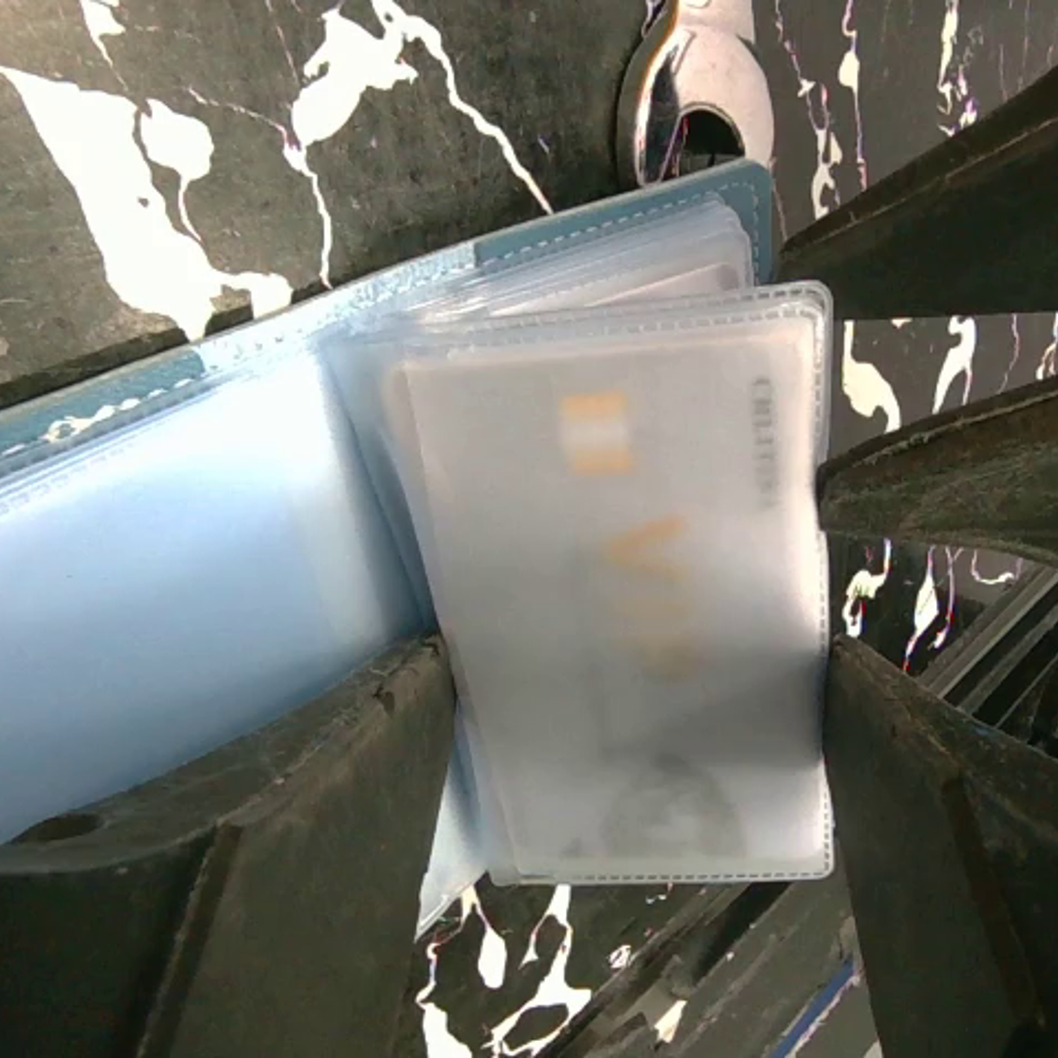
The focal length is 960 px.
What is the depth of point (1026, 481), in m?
0.118
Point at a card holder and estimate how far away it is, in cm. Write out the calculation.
Pixel: (607, 435)
Endpoints: (431, 584), (826, 582)
Apparent span = sqrt((826 - 431)**2 + (584 - 582)**2) = 395 px
Real span ~ 5.4 cm
Distance = focal length * real span / apparent span = 960 * 5.4 / 395 = 13.1 cm
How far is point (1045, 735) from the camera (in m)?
0.371
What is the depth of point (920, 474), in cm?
11.6
